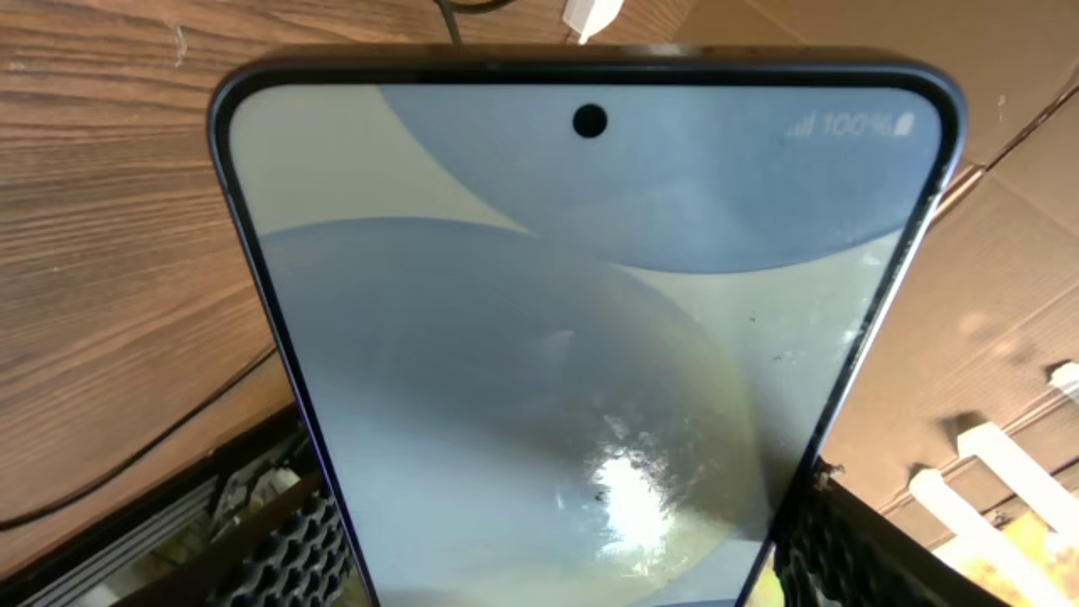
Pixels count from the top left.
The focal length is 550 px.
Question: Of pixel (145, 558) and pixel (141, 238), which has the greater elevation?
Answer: pixel (145, 558)

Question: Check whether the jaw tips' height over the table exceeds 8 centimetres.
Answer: yes

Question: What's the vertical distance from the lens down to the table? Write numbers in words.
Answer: nineteen centimetres

